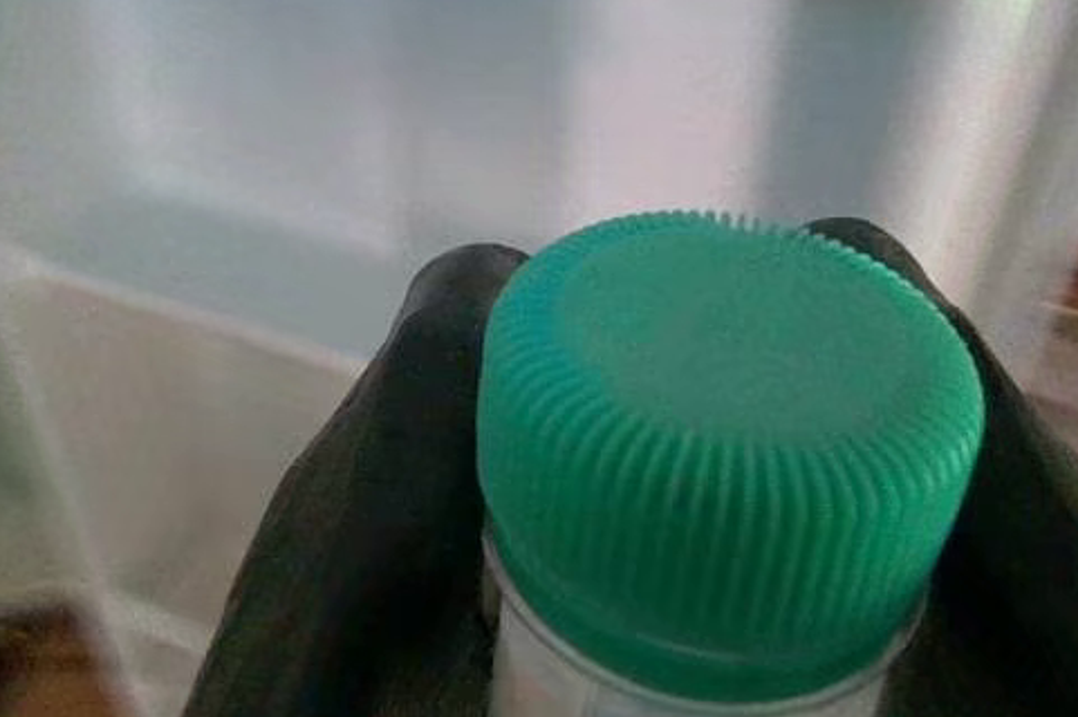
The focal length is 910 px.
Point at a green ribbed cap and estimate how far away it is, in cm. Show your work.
Location: (776, 359)
Edge pixels: (480, 417), (957, 502)
Apparent size = √((957 − 480)² + (502 − 417)²) = 485 px
Physical size ≈ 3.2 cm
Depth = focal length × physical size ÷ apparent size = 910 × 3.2 ÷ 485 = 6.0 cm
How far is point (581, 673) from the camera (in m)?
0.060
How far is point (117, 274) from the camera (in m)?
0.359
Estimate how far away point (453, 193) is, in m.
0.358
